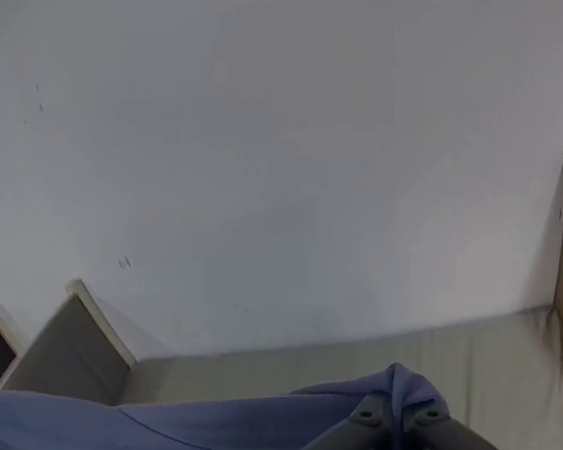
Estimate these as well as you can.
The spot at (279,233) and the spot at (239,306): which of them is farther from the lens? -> spot at (239,306)
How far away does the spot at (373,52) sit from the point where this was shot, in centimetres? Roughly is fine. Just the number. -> 63
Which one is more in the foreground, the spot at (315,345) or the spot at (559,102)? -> spot at (559,102)
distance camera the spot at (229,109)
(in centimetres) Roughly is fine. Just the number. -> 75
